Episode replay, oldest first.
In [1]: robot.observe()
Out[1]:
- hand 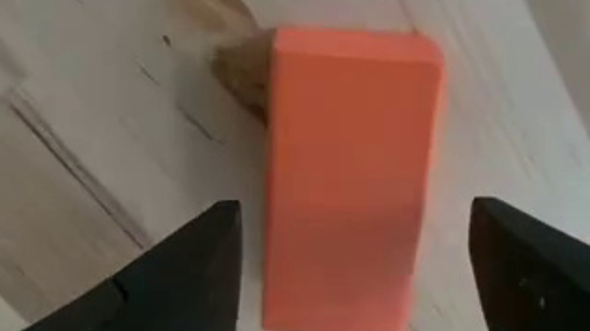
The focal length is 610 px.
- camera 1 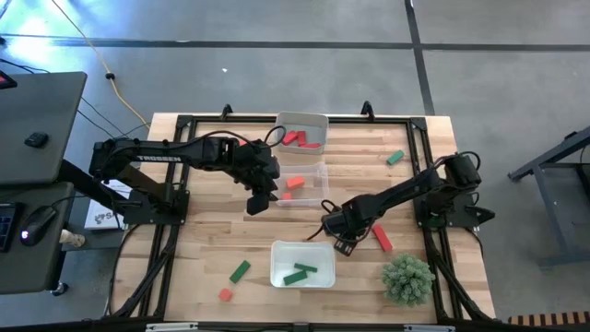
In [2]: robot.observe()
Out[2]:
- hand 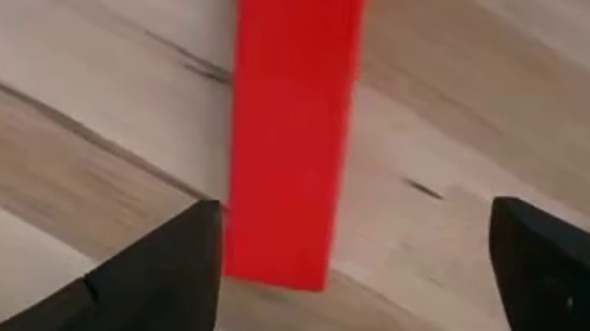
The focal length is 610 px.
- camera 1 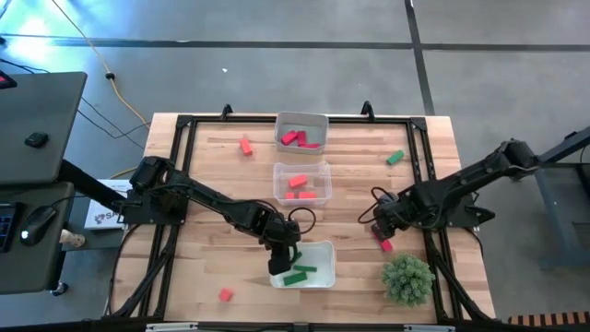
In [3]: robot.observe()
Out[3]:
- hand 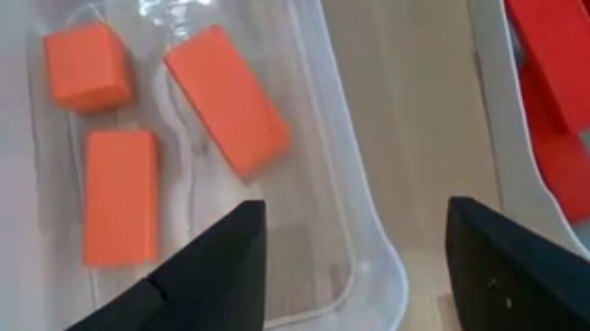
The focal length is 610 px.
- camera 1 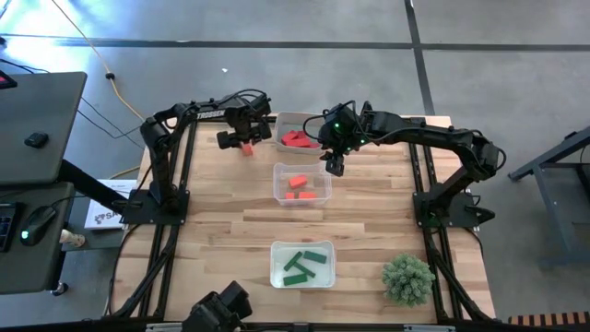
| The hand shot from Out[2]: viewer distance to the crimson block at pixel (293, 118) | 15.0cm |
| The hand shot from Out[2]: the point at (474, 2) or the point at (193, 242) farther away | the point at (474, 2) |
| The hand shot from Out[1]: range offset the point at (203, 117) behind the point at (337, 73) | 2.2cm |
